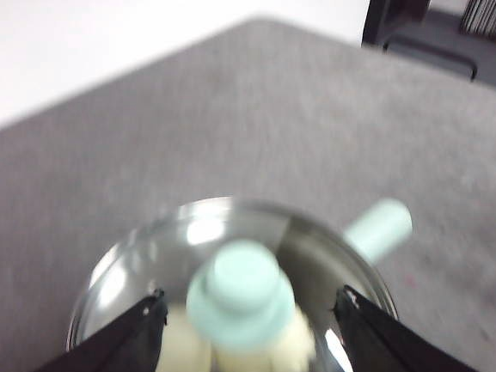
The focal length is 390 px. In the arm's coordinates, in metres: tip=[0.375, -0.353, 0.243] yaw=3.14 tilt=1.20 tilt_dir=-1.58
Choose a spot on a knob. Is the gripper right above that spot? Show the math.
Knob: pixel (239, 292)
Where the gripper would land: (252, 356)
Offset right in the image ≈ -0.005 m
Offset up in the image ≈ 0.014 m
Image right, in the arm's axes = (cos(yaw), sin(yaw)) = (cos(3.14), sin(3.14)) = (-1.000, 0.002)
Image up, in the arm's axes = (-sin(yaw), cos(yaw)) = (-0.002, -1.000)
Move = offset right · image right + offset up · image up = -0.005 · (-1.000, 0.002) + 0.014 · (-0.002, -1.000) = (0.005, -0.014) m
Goal = tip + move = (0.375, -0.353) + (0.005, -0.014) = (0.380, -0.367) m
Distance to move = √(0.005² + (-0.014)²) = 0.015 m
Lined up (within 0.02 m)? 0.015 < 0.02, so yes
